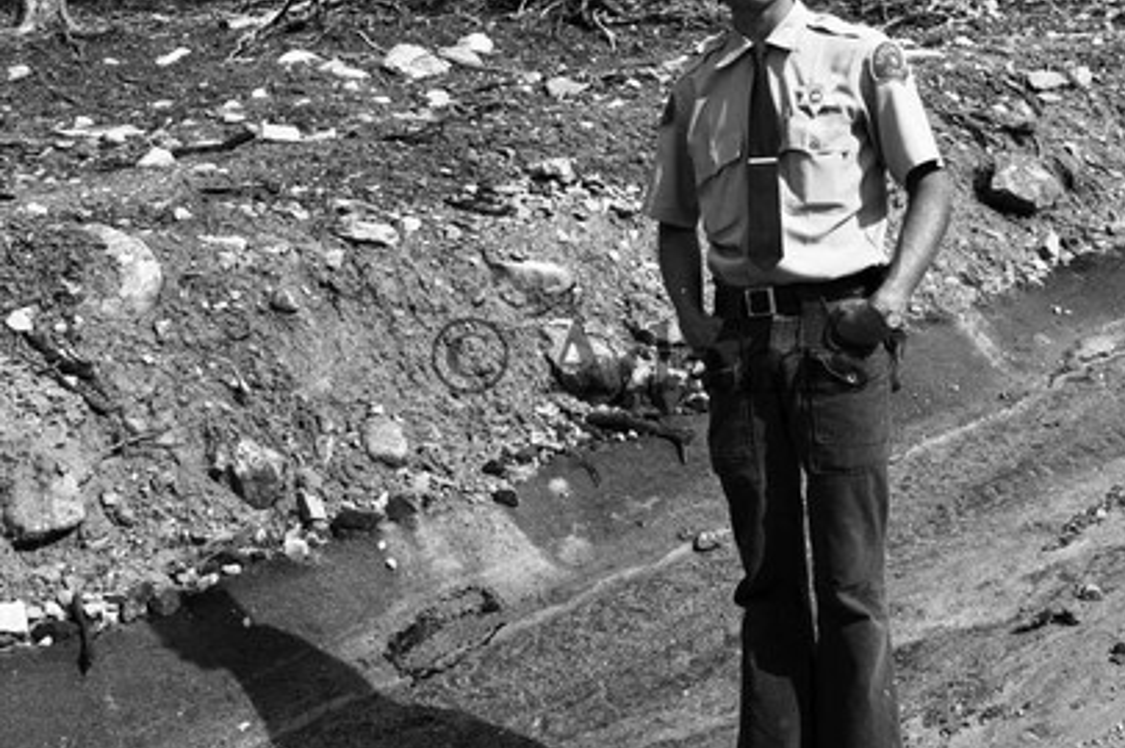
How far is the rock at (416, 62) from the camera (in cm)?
876.6
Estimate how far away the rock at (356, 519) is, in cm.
532.8
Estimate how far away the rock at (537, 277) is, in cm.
646.9
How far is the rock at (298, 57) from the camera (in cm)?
880.5
